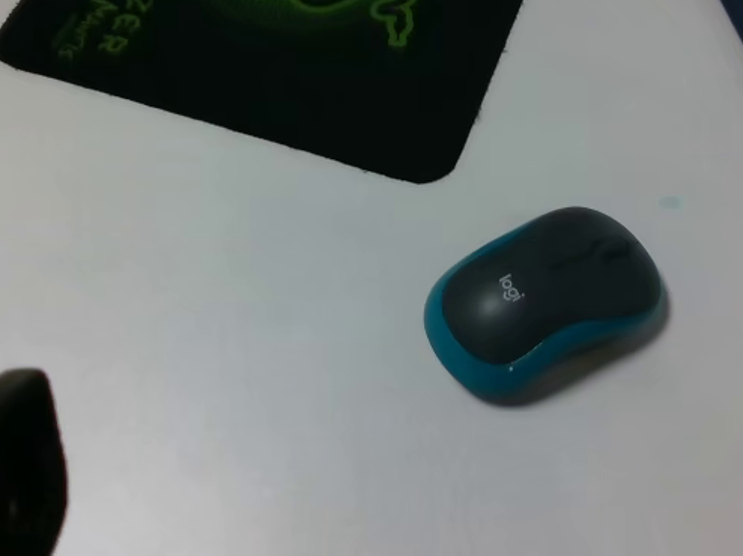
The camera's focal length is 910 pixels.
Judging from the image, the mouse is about 9.3 cm long.
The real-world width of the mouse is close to 5.4 cm.
